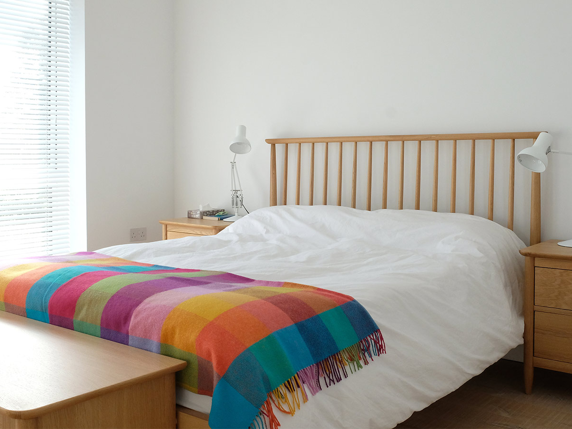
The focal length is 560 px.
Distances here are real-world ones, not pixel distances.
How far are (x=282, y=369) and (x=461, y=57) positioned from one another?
2203 millimetres

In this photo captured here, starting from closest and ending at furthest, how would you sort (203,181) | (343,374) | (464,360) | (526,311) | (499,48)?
(343,374) → (464,360) → (526,311) → (499,48) → (203,181)

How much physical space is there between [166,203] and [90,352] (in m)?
2.92

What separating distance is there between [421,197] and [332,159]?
0.61 m

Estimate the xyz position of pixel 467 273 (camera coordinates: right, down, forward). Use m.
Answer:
(0.71, 0.23, 2.20)

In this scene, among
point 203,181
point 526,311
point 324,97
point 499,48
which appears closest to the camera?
point 526,311

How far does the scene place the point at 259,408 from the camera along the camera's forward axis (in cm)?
121

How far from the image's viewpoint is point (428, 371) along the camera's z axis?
1761 millimetres

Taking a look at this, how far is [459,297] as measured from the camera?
2.08 metres

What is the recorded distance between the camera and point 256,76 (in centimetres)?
376

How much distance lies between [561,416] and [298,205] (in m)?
1.65

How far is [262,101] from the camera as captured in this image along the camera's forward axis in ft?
12.3

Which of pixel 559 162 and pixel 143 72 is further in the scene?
pixel 143 72

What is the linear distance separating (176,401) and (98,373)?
8.9 inches

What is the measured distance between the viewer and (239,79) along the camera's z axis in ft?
12.6

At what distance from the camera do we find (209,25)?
157 inches

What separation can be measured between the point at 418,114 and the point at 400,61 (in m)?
0.32

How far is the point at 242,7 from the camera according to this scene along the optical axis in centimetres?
382

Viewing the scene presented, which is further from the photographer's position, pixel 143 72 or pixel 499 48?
pixel 143 72

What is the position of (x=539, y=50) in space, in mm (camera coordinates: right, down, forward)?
(1208, -780, 2707)

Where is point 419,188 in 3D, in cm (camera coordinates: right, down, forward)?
(72, -14, 304)

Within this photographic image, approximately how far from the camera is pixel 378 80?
3.22m

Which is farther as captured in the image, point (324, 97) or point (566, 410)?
point (324, 97)
